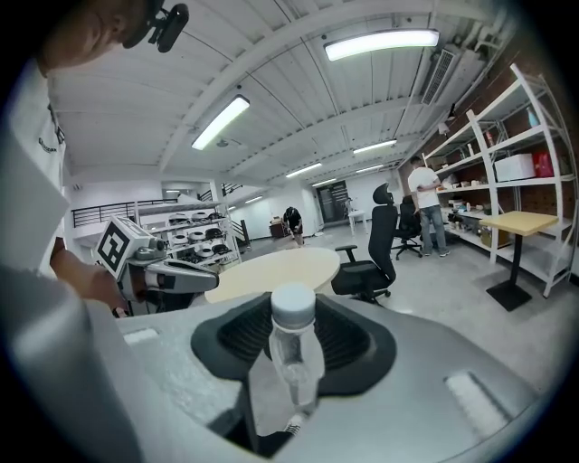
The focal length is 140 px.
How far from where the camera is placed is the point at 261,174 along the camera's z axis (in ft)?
14.50

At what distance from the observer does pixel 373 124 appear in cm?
243.3

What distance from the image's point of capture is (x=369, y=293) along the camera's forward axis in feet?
2.85

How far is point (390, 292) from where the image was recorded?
47.76 inches

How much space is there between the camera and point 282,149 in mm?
2742

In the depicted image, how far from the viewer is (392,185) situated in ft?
15.03

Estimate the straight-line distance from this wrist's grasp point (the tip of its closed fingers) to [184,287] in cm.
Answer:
14.6

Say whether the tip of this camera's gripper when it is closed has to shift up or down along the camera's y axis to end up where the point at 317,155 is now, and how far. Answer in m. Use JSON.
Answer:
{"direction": "up", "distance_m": 2.293}

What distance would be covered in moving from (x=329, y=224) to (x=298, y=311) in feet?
18.08

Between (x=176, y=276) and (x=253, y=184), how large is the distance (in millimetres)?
4727

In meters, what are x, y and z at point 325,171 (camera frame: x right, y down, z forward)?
(1.141, -2.154, 4.833)

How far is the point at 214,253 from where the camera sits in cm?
269.6

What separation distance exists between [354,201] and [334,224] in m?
1.21

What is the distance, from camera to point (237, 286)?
2.442ft

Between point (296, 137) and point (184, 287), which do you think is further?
point (296, 137)

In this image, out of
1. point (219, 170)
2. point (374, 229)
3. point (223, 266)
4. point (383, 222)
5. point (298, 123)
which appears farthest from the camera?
point (219, 170)

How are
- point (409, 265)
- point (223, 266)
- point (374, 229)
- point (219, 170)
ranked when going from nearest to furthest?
point (374, 229)
point (409, 265)
point (223, 266)
point (219, 170)

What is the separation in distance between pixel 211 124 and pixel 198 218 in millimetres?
1791

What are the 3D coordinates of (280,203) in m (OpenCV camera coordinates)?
(-0.560, -0.956, 5.153)

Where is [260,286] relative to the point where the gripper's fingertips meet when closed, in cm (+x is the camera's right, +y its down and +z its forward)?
(-18.0, 25.8, 59.1)

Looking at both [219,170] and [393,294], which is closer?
[393,294]

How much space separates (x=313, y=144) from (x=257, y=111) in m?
1.78

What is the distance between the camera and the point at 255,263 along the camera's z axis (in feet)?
3.76

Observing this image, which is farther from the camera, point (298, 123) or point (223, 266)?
point (223, 266)

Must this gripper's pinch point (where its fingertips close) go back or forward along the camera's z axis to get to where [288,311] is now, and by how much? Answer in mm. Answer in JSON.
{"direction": "back", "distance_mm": 26}

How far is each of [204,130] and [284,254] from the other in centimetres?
186.4

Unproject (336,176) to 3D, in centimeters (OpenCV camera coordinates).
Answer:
(161.5, -199.4, 492.5)
